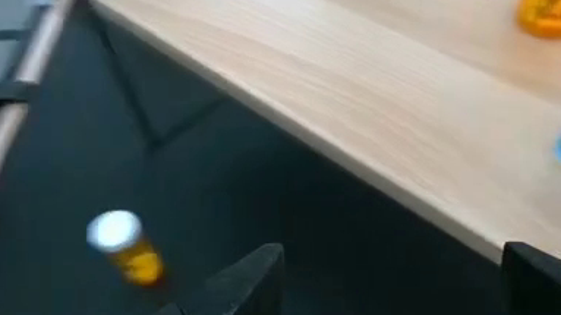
In the real world, how wide is the orange bottle seen at <128, 249>?
1.1 in
Depth reading at the orange bottle seen at <128, 249>?
11.7 in
